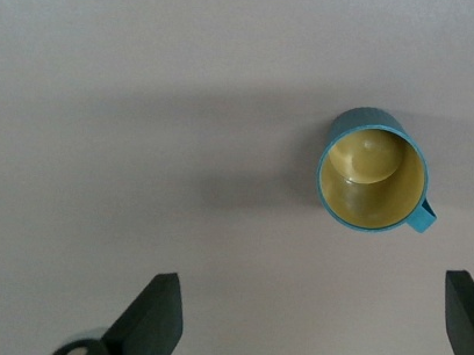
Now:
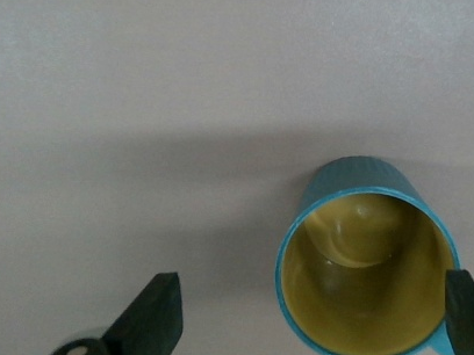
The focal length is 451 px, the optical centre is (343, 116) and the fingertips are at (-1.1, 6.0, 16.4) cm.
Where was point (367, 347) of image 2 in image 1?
[371, 223]
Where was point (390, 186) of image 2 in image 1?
[389, 126]
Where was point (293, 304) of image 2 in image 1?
[327, 198]
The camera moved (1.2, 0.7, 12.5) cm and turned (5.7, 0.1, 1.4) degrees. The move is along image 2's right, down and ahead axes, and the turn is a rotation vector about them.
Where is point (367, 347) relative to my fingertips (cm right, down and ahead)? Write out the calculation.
Match in image 1: (371, 223)
Lens distortion: small
Without the rotation = (371, 223) rotated by (-5.7, -0.1, -1.4) degrees = (374, 271)
Shift in y = 271 - 347 = -76 px
Pixels from centre = 271 - 116 = 155 px
Depth = (focal length * move down - pixels from centre * move ahead) / shift = (451 * 0.7 - 155 * 12.5) / (-76) = (315.7 - 1937.5) / (-76) = -1621.8 / (-76) = 21.3 cm
Right of the camera = (x - centre x) * depth / focal length = (367 - 343) * 21.3 / 451 = 1.1 cm
Down from the camera = (y - centre y) * depth / focal length = (347 - 116) * 21.3 / 451 = 10.9 cm
Offset = (right, down, depth) - fingertips = (1.1, 10.9, 21.3) - (-1.1, 6.0, 16.4) = (2.2, 4.9, 4.9) cm
Is that point where the fingertips would close? no
